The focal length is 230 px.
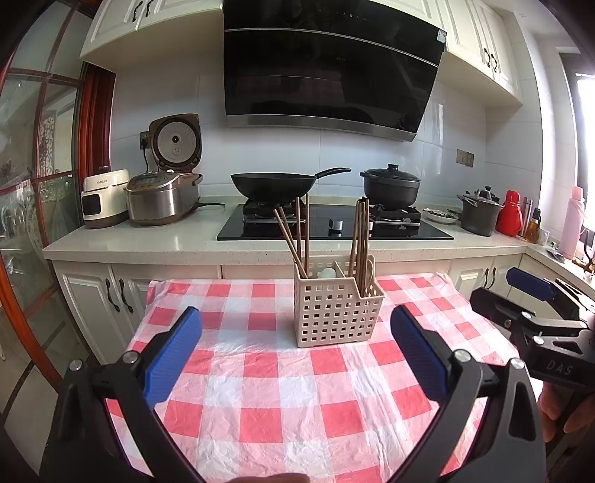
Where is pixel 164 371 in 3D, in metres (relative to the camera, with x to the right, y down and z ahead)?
(-0.054, 0.052, 0.072)

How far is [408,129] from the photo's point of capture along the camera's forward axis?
92.3cm

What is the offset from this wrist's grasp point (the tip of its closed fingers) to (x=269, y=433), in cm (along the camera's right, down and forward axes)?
(-3.5, 21.2, 9.4)

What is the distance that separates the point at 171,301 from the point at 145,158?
872 millimetres

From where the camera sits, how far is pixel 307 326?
14.20 inches

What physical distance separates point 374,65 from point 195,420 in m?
1.164

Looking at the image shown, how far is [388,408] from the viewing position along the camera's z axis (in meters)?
0.253

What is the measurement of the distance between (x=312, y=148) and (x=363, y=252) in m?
0.793

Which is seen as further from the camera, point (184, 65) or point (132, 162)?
point (132, 162)

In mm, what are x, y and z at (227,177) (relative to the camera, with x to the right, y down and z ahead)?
(-336, -323, 1043)

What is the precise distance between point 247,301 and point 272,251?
13.5 cm

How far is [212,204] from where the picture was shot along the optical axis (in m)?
1.005

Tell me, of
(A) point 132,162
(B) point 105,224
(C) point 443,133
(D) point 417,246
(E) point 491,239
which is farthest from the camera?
(C) point 443,133

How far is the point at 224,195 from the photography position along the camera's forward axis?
107.2 cm

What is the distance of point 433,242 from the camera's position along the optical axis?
0.659 metres

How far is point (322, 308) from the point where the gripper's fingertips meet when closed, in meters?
0.231

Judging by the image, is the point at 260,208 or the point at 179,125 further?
the point at 179,125

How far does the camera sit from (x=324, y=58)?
668mm

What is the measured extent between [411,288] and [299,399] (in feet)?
1.440

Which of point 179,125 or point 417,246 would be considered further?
point 179,125

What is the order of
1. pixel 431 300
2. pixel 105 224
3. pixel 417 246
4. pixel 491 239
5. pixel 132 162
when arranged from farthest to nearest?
pixel 132 162, pixel 491 239, pixel 105 224, pixel 417 246, pixel 431 300

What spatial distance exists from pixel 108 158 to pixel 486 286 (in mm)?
1998

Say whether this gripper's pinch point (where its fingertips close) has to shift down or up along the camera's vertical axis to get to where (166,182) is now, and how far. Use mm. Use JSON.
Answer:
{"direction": "up", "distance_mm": 243}

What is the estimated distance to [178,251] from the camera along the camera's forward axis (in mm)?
529

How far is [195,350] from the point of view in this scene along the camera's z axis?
35.3cm

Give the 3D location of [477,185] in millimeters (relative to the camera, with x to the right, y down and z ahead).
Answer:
(1257, -412, 1190)

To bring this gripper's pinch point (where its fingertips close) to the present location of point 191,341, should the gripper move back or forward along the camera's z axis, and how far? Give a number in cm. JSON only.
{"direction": "back", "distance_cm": 2.9}
